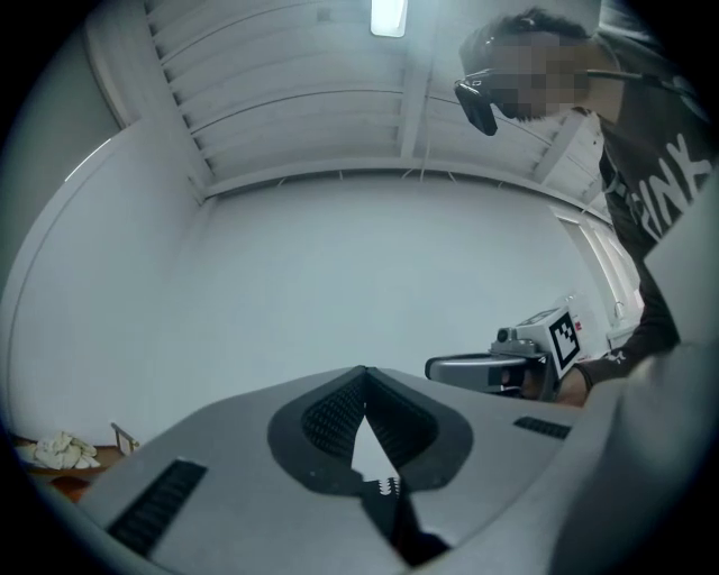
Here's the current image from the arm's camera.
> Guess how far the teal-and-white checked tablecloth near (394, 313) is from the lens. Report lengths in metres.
can't see any teal-and-white checked tablecloth
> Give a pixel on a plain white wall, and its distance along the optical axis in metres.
(336, 270), 1.1 meters
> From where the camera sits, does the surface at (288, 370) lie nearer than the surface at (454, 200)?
yes
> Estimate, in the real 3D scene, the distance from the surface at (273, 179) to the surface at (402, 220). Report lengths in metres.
1.3
